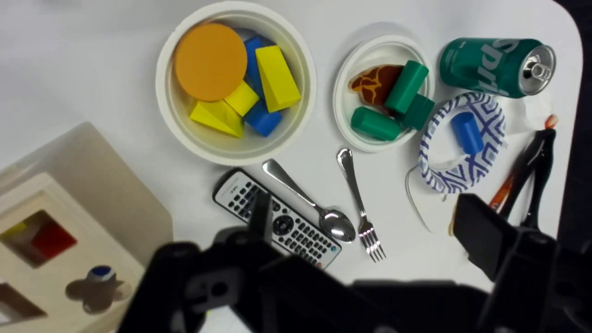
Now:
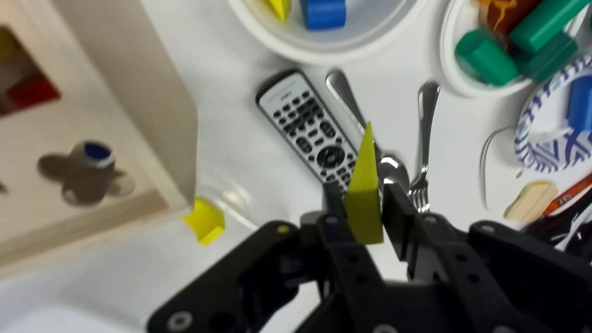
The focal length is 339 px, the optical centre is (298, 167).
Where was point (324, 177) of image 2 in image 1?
[283, 242]
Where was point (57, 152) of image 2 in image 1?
[77, 279]
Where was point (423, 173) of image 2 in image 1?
[364, 217]
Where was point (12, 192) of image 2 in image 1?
[49, 315]
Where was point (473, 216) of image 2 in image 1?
[422, 240]
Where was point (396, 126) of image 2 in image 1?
[329, 187]
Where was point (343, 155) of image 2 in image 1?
[292, 221]
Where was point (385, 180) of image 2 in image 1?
[332, 231]
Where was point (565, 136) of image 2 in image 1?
[466, 159]
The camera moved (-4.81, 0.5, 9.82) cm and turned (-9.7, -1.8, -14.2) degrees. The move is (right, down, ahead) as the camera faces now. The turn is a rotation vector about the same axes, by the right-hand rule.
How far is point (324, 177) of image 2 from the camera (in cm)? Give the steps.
Match in image 1: (283, 242)
Lens distortion: small
Without the rotation = (283, 242) rotated by (9.7, 1.8, 14.2) degrees = (283, 179)
Parallax in x = 283 - 324 = -41 px
Pixels from centre = 283 - 298 = -15 px
Depth = (focal length · move right - pixels from centre · move ahead) / parallax = (339 · (-4.81) - (-15) · 9.82) / (-41) = (-1630.59 - (-147.3)) / (-41) = -1483.29 / (-41) = 36.2 cm
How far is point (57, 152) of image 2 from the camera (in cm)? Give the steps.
Match in image 1: (77, 279)
Lens distortion: small
Without the rotation = (77, 279) rotated by (9.7, 1.8, 14.2) degrees = (85, 164)
Parallax in x = 85 - 57 = 28 px
Pixels from centre = 85 - 298 = -213 px
Depth = (focal length · move right - pixels from centre · move ahead) / parallax = (339 · (-4.81) - (-213) · 9.82) / 28 = (-1630.59 - (-2091.66)) / 28 = 461.07 / 28 = 16.5 cm
